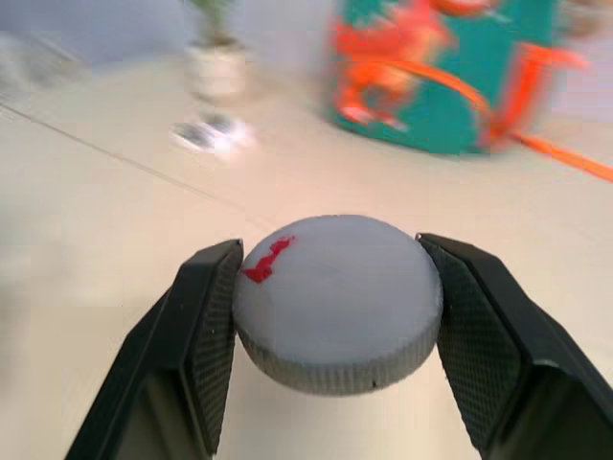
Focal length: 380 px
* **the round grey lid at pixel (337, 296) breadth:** 1.7in
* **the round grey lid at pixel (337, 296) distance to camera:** 3.1in
